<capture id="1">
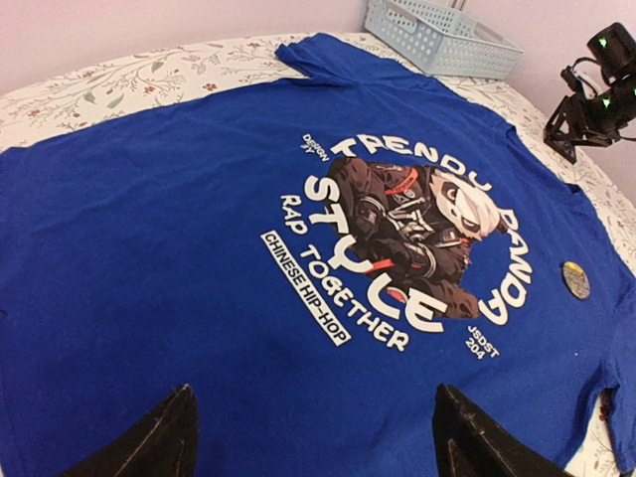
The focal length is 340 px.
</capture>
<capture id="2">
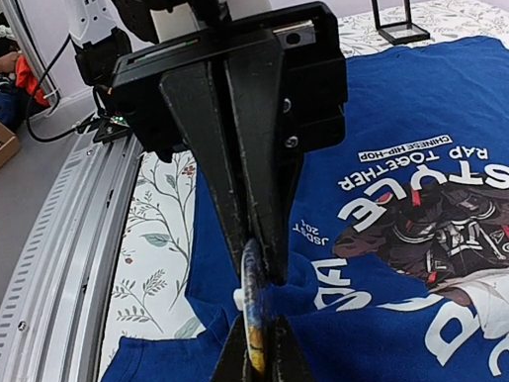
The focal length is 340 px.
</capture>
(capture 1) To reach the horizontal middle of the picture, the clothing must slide right.
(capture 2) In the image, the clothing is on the right.
